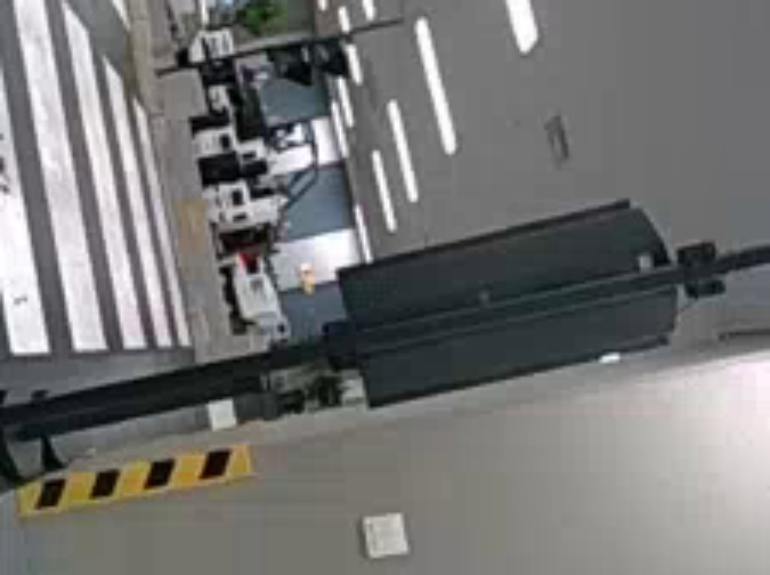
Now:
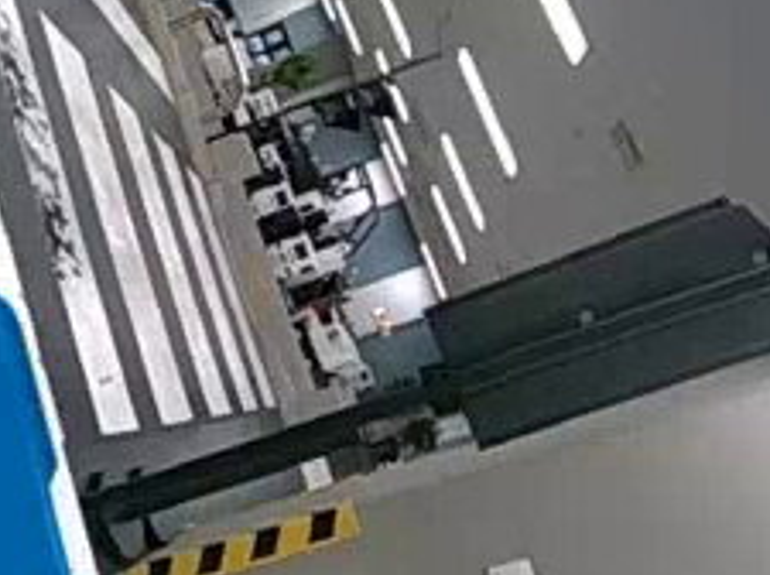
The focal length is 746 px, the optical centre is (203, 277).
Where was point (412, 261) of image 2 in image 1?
[344, 222]
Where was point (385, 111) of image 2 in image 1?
[338, 70]
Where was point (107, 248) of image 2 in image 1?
[40, 169]
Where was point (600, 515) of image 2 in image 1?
[471, 480]
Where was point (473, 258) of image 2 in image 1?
[402, 227]
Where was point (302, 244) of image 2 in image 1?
[239, 191]
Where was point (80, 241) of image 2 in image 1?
[12, 158]
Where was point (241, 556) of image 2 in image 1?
[134, 483]
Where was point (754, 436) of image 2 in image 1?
[618, 424]
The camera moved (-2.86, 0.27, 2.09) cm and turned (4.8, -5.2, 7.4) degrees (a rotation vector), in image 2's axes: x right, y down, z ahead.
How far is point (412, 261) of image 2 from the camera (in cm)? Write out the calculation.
In image 1: (344, 222)
Lens distortion: small
Without the rotation = (344, 222) rotated by (-4.8, 5.2, -7.4) degrees = (410, 262)
Shift in x = 410 - 412 = -2 px, too small to triangulate
Depth ~ 800.3 cm
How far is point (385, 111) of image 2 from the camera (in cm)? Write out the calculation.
In image 1: (338, 70)
Lens distortion: small
Without the rotation = (338, 70) rotated by (-4.8, 5.2, -7.4) degrees = (382, 113)
Shift in x = 382 - 385 = -3 px, too small to triangulate
Depth ~ 730.3 cm
